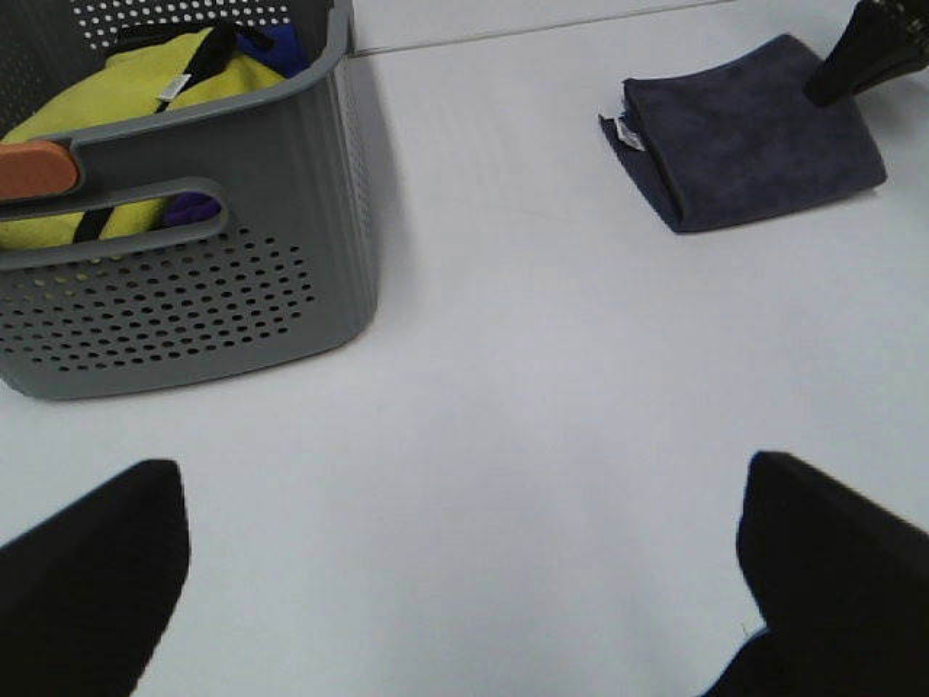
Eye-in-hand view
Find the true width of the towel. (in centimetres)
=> 17.0
